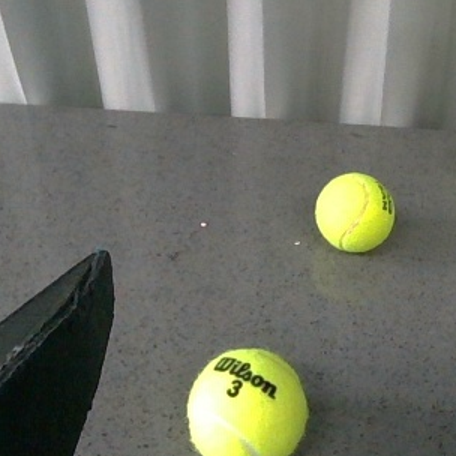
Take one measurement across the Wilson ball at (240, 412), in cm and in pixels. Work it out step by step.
True size ≈ 6.9 cm
Edge pixels: (186, 412), (309, 412)
Apparent size = 309 - 186 = 123 px
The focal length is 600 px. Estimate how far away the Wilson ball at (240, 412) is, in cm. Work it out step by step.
Depth = focal length · true size / apparent size = 600 · 6.9 / 123 = 33.7 cm
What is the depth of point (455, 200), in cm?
59.4
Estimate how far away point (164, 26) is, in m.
0.679
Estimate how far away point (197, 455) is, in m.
0.352
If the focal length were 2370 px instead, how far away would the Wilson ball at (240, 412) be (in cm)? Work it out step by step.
Depth = focal length · true size / apparent size = 2370 · 6.9 / 123 = 133.0 cm
